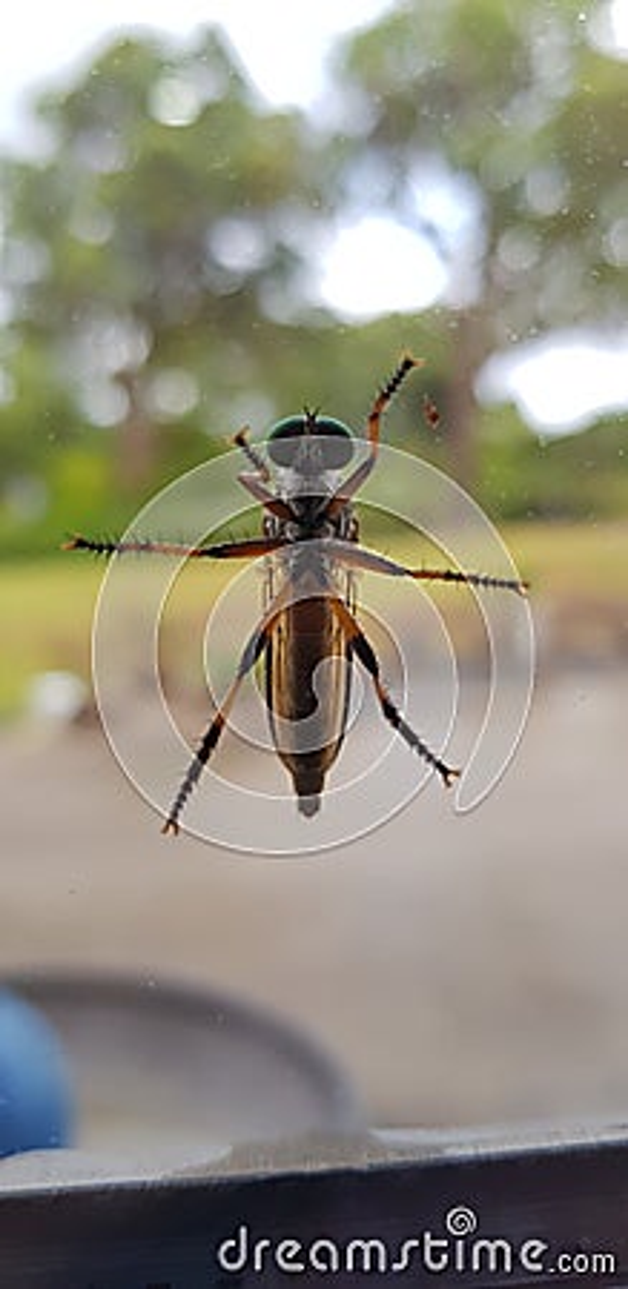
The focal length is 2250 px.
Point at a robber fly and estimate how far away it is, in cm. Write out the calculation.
Location: (308, 597)
Edges: (302, 809), (319, 413)
Size in pixels = √((319 − 302)² + (809 − 413)²) = 396 px
Real size ≈ 2.4 cm
Distance from the camera = focal length × real size / size in pixels = 2250 × 2.4 / 396 = 13.6 cm
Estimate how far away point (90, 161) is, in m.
0.153
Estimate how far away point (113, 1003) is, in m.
0.156
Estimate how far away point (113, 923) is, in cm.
15.9
